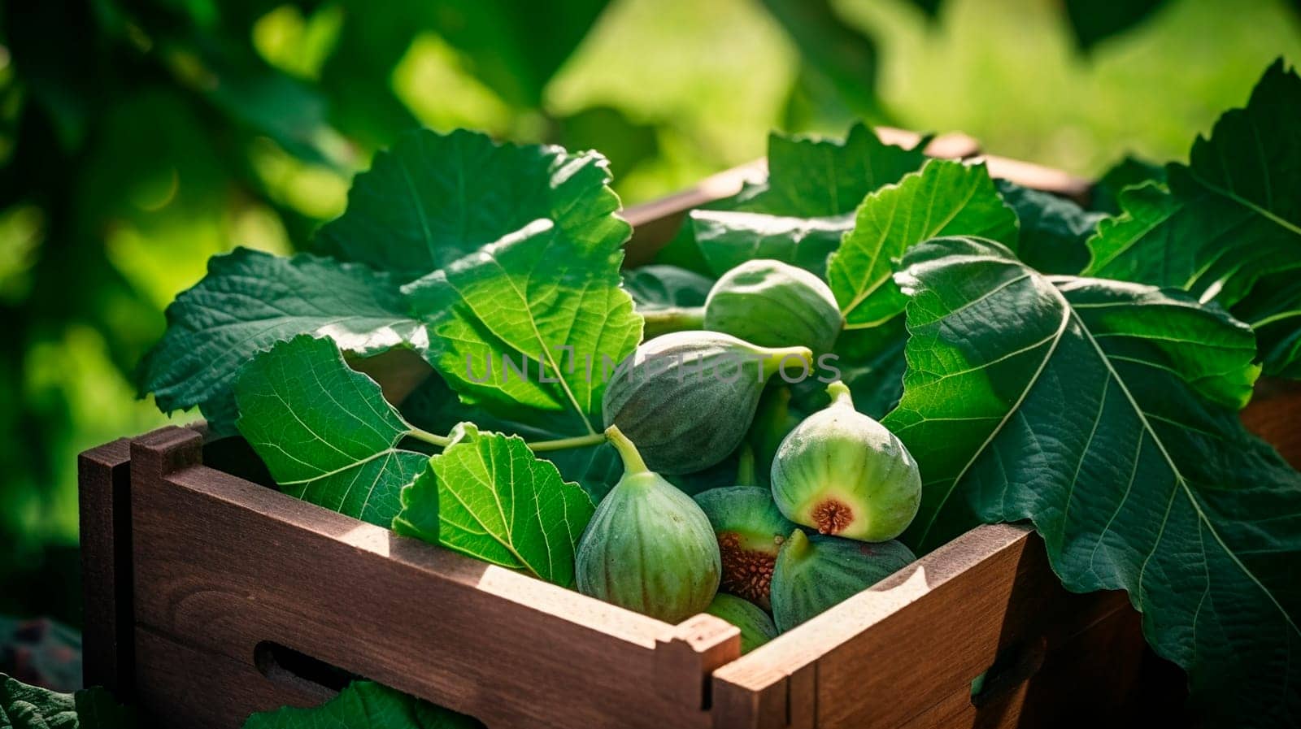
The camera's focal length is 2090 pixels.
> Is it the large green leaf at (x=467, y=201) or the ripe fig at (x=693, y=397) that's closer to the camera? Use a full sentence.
Comparing the large green leaf at (x=467, y=201) with the ripe fig at (x=693, y=397), the nearer to the camera is the ripe fig.
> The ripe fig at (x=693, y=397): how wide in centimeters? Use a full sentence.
A grasp on the ripe fig at (x=693, y=397) requires a jaw opening of about 4.5cm.
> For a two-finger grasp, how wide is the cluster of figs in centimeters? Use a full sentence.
From the image, the width of the cluster of figs is estimated at 12.2cm.
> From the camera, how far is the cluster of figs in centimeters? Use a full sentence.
From the viewpoint of this photo, the cluster of figs is 66.9cm away.
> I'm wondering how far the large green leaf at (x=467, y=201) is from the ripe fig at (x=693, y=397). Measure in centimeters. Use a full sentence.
The real-world distance between the ripe fig at (x=693, y=397) and the large green leaf at (x=467, y=201) is approximately 17.1cm.
